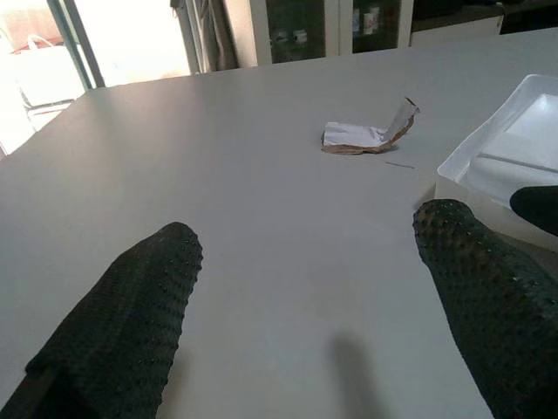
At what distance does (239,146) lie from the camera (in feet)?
1.042

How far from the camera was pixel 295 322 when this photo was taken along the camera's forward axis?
0.158 metres

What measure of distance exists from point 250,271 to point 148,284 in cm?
11.9

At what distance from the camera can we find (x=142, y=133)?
1.218 ft

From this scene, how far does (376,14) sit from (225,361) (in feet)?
4.068

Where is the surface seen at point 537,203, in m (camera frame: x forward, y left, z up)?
(0.157, -0.116, 0.004)

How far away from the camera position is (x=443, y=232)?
86 mm

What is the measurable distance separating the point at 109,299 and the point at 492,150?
0.254 m

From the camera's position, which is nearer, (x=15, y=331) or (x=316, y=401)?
(x=316, y=401)

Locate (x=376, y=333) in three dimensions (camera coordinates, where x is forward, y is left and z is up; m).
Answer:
(0.150, -0.041, -0.052)

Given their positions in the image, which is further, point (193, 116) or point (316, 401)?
point (193, 116)

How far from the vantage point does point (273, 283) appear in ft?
0.581

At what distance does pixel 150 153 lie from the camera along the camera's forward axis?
1.074 feet

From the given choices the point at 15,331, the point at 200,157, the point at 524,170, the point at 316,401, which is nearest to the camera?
the point at 316,401

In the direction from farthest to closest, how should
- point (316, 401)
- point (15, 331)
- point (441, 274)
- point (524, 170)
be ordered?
1. point (524, 170)
2. point (15, 331)
3. point (316, 401)
4. point (441, 274)

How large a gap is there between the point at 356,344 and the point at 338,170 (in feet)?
0.484

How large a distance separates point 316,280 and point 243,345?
4.8 centimetres

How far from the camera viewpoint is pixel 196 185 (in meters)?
0.267

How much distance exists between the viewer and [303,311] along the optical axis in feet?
0.531

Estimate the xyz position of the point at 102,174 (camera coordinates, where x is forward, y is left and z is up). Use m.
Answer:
(0.303, 0.152, 0.032)

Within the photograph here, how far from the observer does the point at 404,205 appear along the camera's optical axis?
221 mm

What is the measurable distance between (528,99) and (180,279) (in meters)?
0.345

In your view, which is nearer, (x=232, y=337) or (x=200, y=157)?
(x=232, y=337)
